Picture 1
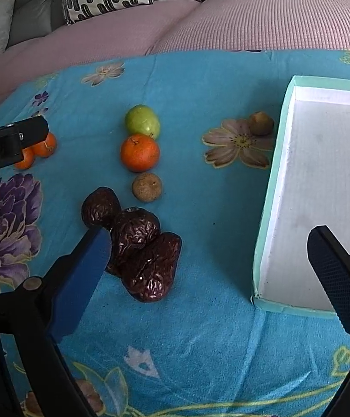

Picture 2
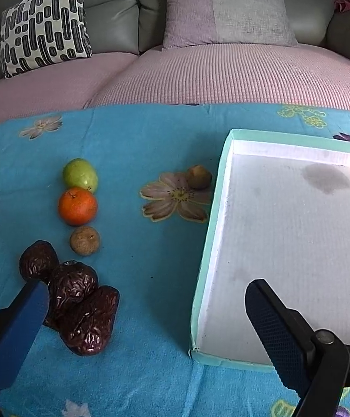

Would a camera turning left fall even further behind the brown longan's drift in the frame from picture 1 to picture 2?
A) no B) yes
A) no
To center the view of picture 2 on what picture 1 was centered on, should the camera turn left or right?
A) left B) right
A) left
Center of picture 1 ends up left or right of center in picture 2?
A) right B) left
B) left
